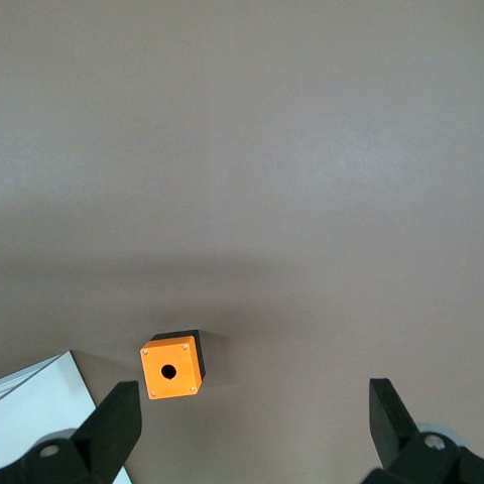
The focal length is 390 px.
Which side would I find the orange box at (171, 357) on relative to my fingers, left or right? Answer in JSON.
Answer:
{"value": "left"}
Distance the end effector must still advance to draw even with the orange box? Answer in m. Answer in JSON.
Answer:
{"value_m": 0.380}
